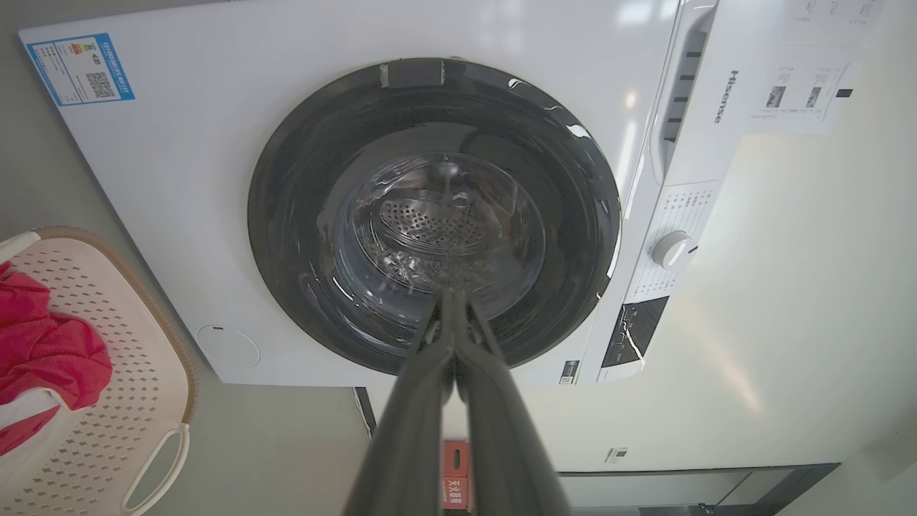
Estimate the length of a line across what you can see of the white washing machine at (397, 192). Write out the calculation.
Physical span ≈ 79.0 cm
Endpoints: (105, 192), (716, 192)
Apparent span = 716 − 105 = 611 px
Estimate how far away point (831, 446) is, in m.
1.237
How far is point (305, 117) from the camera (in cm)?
35.6
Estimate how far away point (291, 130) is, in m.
0.364
